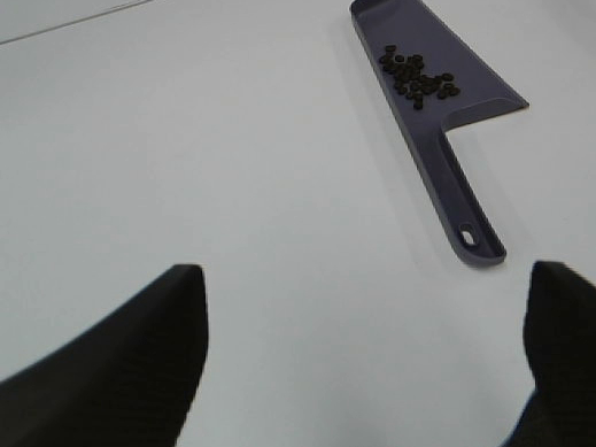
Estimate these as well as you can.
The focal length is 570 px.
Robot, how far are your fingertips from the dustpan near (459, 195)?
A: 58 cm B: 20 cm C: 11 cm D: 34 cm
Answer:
D
